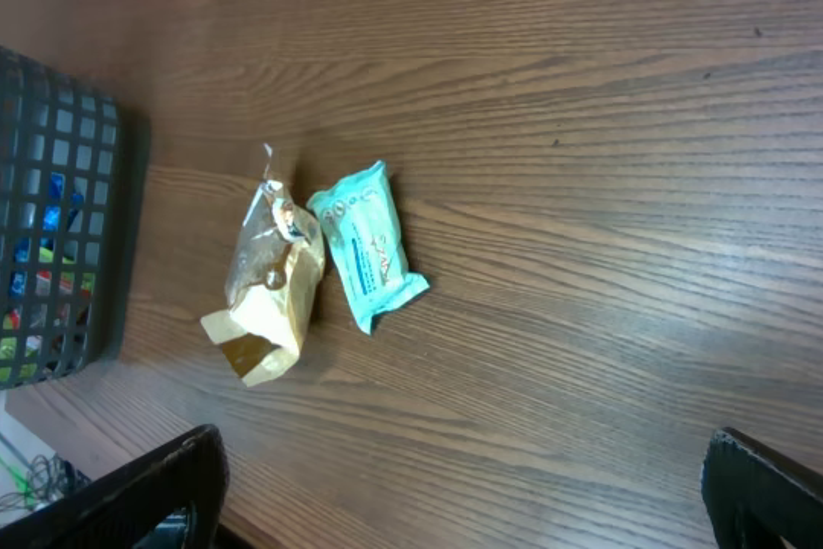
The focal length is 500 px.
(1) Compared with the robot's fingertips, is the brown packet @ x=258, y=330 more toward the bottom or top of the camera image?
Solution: top
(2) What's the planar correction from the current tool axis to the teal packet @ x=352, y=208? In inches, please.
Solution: 3.7 inches left / 2.0 inches down
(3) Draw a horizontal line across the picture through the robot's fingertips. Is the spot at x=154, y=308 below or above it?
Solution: above
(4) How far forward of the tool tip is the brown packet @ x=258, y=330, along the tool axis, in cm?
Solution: 28.8 centimeters
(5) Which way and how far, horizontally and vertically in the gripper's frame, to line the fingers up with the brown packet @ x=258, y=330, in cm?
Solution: 17.5 centimeters left / 14.7 centimeters down
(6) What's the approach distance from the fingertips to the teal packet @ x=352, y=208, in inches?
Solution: 12.8 inches
